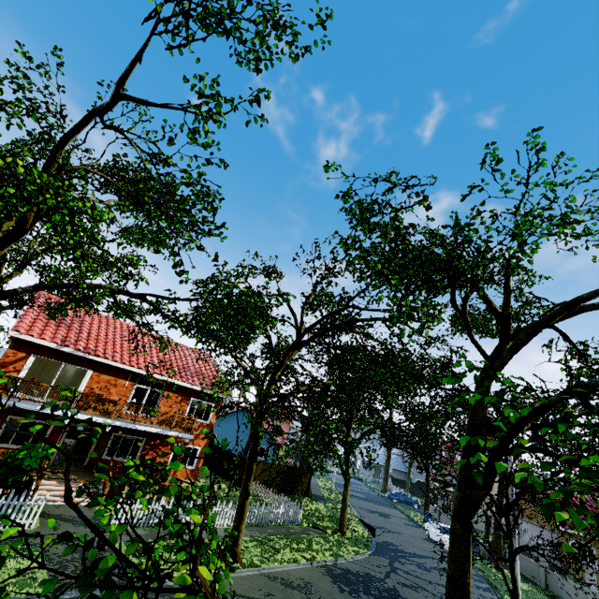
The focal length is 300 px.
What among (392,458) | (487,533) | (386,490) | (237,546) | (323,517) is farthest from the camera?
(392,458)

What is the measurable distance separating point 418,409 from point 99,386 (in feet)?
63.4

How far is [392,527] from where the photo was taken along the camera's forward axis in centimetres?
2669

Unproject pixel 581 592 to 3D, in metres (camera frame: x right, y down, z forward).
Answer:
(16.65, 17.31, 17.67)

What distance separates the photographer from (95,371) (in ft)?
58.4

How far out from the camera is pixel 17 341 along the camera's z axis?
51.4 feet

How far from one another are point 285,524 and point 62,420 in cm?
2194

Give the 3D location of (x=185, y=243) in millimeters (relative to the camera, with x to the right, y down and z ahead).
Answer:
(-2730, -1337, 7191)

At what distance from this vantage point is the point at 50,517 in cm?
1240

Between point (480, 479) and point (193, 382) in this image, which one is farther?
point (193, 382)

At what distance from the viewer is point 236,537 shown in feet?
6.07

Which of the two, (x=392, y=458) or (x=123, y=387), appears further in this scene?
(x=392, y=458)

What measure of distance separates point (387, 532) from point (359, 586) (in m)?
13.4

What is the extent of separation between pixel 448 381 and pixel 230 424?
41.3m

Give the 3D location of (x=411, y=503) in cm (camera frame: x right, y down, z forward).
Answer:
(1512, 2753, 4050)

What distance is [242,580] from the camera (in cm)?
1167

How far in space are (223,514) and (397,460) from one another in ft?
191

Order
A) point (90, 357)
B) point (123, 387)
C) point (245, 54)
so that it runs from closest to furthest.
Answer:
point (245, 54)
point (90, 357)
point (123, 387)

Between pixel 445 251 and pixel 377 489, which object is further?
pixel 377 489

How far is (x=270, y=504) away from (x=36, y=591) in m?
16.4

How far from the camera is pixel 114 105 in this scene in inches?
298

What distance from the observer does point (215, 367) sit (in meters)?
26.0

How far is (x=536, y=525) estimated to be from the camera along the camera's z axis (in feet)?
88.1
